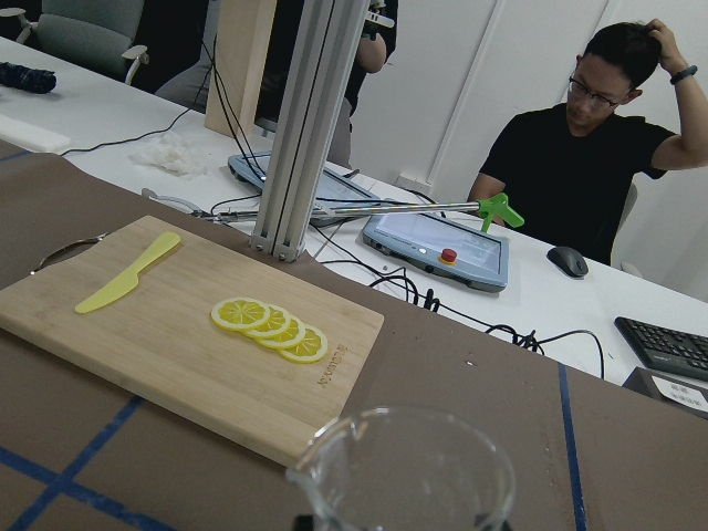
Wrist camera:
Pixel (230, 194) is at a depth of 104 cm.
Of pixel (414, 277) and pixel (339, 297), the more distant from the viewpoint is pixel (414, 277).
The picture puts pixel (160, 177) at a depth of 102 cm.
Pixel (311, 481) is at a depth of 20 cm.
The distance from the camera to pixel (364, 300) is 65 cm.
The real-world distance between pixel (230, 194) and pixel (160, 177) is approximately 14 cm.
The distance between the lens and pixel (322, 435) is 23 cm.
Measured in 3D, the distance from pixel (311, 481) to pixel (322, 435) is 3 cm.
